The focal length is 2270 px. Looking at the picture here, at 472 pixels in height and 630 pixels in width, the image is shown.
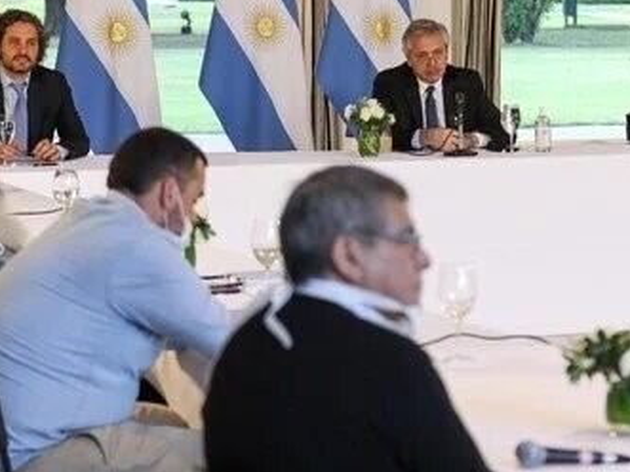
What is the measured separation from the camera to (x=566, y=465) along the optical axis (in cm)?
370

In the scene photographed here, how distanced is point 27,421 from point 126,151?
599 millimetres

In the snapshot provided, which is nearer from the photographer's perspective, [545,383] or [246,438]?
[246,438]

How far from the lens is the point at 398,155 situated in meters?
9.67

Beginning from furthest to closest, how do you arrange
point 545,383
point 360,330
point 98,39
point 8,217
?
point 98,39, point 8,217, point 545,383, point 360,330

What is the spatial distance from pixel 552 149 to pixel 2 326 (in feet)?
18.2

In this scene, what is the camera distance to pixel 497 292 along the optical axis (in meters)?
9.61

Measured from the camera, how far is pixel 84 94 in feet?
38.9

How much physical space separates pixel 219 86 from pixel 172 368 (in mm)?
6953

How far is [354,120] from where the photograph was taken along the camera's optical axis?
9.55 meters

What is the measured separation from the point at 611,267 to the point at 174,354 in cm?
492

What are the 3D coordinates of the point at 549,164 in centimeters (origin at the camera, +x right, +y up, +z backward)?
(99, 30, -957)

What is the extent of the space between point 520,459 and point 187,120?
424 inches

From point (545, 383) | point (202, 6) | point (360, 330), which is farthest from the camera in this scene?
point (202, 6)

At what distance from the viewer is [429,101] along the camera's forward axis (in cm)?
1005

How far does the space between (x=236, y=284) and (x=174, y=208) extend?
4.14ft

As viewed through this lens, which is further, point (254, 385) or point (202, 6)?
point (202, 6)

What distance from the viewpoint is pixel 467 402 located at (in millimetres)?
4300

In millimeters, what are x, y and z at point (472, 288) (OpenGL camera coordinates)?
(324, -107, -4670)

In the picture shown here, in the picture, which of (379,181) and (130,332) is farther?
(130,332)

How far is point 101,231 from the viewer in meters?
4.63

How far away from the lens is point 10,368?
15.3ft

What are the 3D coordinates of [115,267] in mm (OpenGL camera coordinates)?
(-405, -64, -4606)
